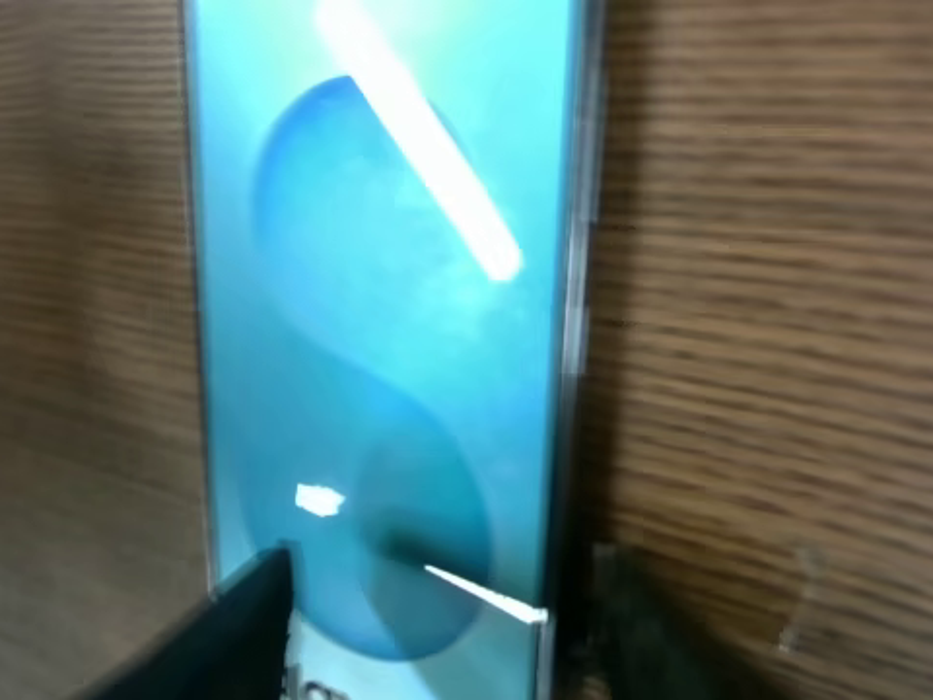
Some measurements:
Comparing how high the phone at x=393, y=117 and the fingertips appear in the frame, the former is higher.
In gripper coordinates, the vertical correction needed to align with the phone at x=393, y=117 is 0.064 m up.
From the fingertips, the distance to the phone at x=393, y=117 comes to 0.068 m.
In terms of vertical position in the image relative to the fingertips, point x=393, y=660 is further down.
